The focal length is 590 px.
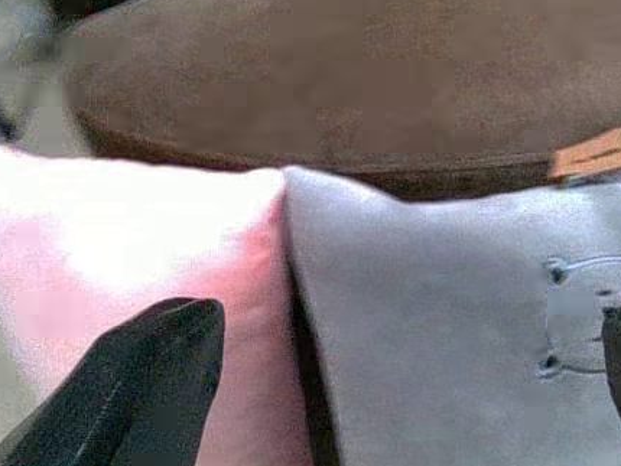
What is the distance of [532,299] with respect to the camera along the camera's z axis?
12.28 inches

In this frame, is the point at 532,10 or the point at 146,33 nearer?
the point at 532,10

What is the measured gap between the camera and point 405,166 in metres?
0.375

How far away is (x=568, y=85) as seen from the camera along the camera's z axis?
1.149 ft

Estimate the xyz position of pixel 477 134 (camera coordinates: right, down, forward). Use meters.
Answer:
(0.104, -0.061, 0.359)

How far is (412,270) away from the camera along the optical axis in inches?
12.99

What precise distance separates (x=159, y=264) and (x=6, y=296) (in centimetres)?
14.3

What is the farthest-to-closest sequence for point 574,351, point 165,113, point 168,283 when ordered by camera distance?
point 165,113
point 168,283
point 574,351

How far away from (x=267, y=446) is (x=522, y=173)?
0.274 metres

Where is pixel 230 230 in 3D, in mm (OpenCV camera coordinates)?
(-47, -1, 357)

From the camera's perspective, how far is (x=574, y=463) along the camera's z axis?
13.30 inches

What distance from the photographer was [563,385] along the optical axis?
321mm

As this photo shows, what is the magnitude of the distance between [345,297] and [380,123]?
0.111m

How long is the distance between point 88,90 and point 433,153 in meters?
0.291

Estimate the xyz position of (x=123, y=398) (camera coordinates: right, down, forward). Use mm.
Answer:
(-21, 19, 68)

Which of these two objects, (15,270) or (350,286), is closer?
(350,286)

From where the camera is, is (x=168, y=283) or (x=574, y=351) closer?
(x=574, y=351)

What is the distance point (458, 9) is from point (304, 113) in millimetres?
124

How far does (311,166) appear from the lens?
386 mm

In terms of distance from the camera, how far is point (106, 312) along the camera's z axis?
393 millimetres

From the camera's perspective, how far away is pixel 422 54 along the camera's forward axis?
14.70 inches

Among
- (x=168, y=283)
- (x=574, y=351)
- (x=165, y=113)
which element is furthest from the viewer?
(x=165, y=113)

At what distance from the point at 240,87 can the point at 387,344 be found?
197 millimetres
